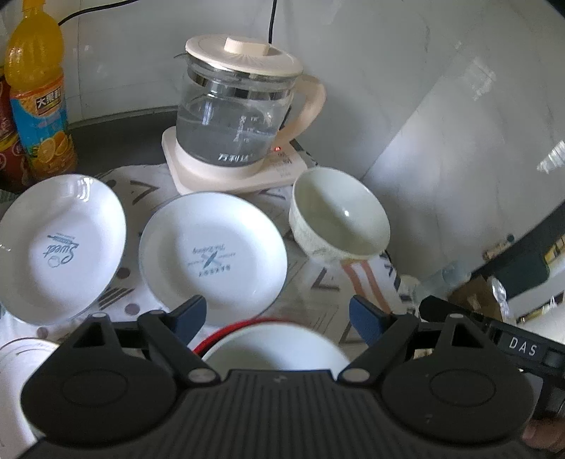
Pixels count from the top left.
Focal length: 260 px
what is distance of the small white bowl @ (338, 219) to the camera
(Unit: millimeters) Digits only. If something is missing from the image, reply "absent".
423

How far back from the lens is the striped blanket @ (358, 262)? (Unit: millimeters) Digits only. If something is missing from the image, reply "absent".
absent

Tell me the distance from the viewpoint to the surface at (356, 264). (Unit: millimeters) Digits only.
397

